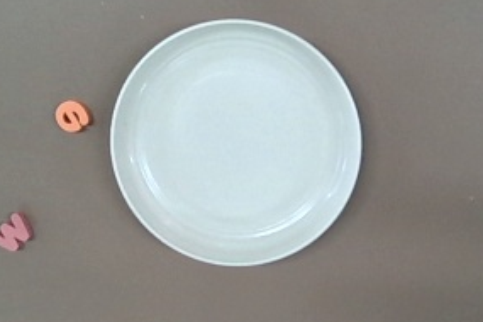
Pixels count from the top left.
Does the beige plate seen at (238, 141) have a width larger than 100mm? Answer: Yes
